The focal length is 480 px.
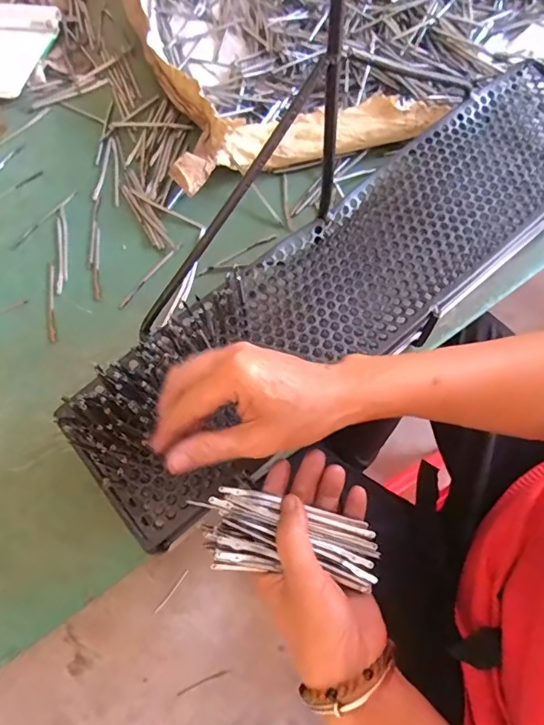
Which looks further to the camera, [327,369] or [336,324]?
[336,324]

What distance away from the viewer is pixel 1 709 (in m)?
0.904

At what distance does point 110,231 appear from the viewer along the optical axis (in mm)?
560

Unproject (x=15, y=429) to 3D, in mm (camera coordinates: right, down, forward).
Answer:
(-258, 68, 480)

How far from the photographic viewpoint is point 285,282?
0.430m

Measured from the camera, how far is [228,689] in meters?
0.915

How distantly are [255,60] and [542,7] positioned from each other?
39.4 cm

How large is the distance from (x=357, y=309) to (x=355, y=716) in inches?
11.45

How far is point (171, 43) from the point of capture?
66.5cm

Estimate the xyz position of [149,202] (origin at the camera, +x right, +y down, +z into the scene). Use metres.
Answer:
(-0.147, -0.192, 0.569)

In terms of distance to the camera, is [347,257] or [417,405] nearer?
[417,405]

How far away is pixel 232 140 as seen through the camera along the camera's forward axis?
56.4cm

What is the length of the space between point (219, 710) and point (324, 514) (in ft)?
2.693

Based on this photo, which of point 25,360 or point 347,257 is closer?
point 347,257

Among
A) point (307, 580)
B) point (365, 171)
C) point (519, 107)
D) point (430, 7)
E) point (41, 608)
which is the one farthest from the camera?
point (430, 7)

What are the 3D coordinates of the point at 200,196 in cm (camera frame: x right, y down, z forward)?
(-8.5, -19.7, 56.3)

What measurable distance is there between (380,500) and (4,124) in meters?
0.674

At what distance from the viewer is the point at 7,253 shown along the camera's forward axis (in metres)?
0.560

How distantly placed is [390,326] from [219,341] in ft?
0.486

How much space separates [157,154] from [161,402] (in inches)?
15.98

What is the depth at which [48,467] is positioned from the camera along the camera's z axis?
46.3 centimetres

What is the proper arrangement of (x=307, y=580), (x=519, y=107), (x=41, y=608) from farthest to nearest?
(x=519, y=107)
(x=41, y=608)
(x=307, y=580)

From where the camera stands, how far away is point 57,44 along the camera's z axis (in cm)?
66.6
